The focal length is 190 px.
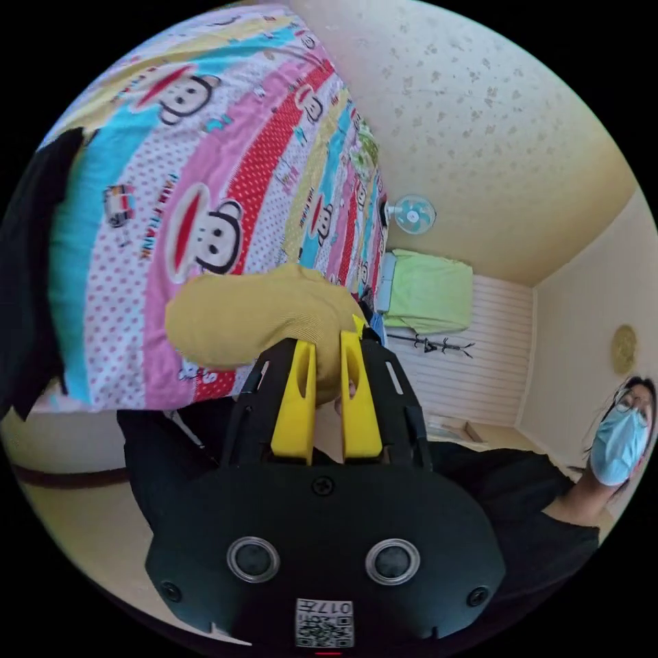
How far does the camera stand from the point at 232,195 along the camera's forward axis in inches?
12.66

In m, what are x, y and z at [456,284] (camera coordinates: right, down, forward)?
(1.586, -0.647, 2.115)

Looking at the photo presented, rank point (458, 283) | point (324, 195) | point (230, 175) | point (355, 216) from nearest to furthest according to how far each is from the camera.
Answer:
point (230, 175) < point (324, 195) < point (355, 216) < point (458, 283)

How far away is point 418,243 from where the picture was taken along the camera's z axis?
2077 millimetres

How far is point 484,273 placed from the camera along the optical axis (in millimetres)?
2205

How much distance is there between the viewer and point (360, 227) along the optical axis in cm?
104.1

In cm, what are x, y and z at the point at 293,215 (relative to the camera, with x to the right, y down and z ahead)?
(-11.8, -36.7, 51.9)

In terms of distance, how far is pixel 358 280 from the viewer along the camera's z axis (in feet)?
3.82

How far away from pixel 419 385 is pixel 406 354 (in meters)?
0.49

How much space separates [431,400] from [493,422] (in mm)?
1102

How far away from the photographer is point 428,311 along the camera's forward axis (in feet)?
7.34

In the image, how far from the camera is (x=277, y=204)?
448 mm

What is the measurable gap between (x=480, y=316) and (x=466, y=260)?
809mm

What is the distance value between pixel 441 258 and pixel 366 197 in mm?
1645

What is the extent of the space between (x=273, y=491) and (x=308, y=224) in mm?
703

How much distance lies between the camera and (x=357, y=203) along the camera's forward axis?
0.95 meters

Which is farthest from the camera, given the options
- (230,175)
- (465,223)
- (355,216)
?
(465,223)

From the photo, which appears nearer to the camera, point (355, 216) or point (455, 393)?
point (355, 216)

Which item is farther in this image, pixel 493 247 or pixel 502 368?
pixel 502 368

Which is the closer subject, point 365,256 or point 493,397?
point 365,256

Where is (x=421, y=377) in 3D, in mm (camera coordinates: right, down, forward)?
(1274, 591, 2542)

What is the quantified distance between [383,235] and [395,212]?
23.5 cm

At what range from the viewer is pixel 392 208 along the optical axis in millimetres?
1450
